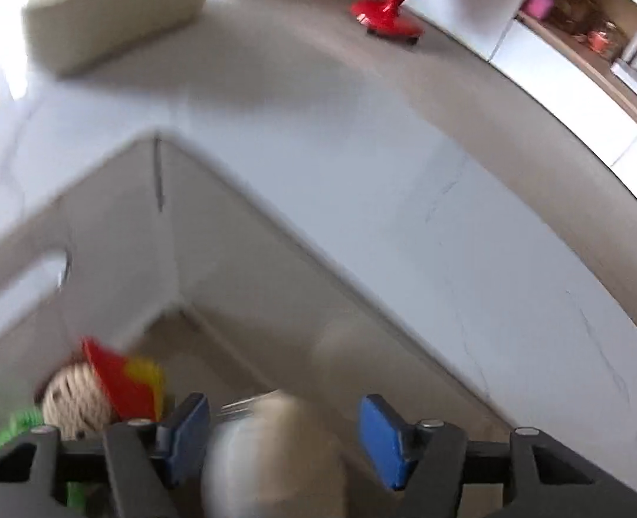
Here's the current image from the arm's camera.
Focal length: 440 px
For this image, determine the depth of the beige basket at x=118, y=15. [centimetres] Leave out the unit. 33
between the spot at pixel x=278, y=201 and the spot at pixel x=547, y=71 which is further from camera spot at pixel x=547, y=71
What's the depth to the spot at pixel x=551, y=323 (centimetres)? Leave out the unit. 33
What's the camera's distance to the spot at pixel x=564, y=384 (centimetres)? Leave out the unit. 31
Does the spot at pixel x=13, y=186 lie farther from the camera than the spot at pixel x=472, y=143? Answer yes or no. No
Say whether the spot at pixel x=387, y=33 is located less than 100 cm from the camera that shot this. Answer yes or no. No
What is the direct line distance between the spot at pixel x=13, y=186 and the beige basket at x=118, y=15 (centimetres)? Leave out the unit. 18
